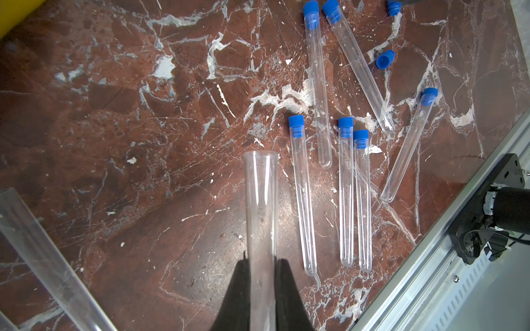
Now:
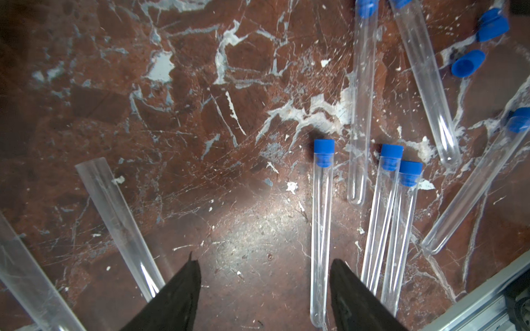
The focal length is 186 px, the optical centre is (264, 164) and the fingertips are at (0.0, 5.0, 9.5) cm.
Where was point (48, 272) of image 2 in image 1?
[65, 254]
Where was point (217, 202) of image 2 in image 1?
[216, 175]
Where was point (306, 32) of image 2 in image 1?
[272, 40]
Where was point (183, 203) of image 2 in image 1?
[188, 178]
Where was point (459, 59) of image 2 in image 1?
[379, 56]
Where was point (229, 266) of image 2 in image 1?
[231, 231]
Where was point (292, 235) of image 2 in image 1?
[281, 198]
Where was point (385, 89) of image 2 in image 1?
[334, 79]
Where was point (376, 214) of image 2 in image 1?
[343, 175]
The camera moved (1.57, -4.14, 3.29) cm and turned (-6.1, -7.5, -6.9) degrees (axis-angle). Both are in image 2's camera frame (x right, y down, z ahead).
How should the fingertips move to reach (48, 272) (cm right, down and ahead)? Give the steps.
Same point in image 1: (65, 254)
Lens distortion: small
With the camera's turn undone = (65, 254) rotated by (6.1, 7.5, 6.9) degrees = (110, 203)
Shift in y = 203 - 272 = -69 px
Pixels from centre = 203 - 164 = 39 px
Depth = (focal length × move down - pixels from centre × move ahead) / shift = (186 × (-4.14) - 39 × 3.29) / (-69) = (-770.04 - 128.31) / (-69) = -898.35 / (-69) = 13.0 cm
Right of the camera ≈ -15.1 cm
Down from the camera ≈ 7.1 cm
From the fingertips = (right, down, depth) - fingertips = (-15.1, 7.1, 13.0) - (0.0, 5.0, 9.5) = (-15.1, 2.1, 3.5) cm
If I closed now, would that point be between the fingertips? no
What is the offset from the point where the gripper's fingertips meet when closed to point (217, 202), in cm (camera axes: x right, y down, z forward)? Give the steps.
Same point in image 1: (216, 175)
Lens distortion: small
With the camera's turn undone = (216, 175) rotated by (6.1, 7.5, 6.9) degrees = (241, 151)
Shift in y = 151 - 202 = -51 px
Pixels from centre = 151 - 164 = -13 px
Depth = (focal length × move down - pixels from centre × move ahead) / shift = (186 × (-4.14) - (-13) × 3.29) / (-51) = (-770.04 - (-42.77)) / (-51) = -727.27 / (-51) = 14.3 cm
Right of the camera ≈ -3.6 cm
Down from the camera ≈ 2.7 cm
From the fingertips = (right, down, depth) - fingertips = (-3.6, 2.7, 14.3) - (0.0, 5.0, 9.5) = (-3.6, -2.3, 4.8) cm
If I closed now, would that point be between the fingertips? no
